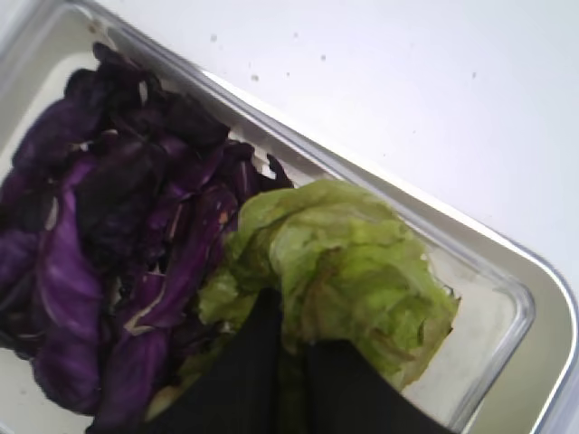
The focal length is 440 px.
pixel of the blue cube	can't see any blue cube
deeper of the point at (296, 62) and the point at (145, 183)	the point at (296, 62)
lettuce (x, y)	(348, 272)
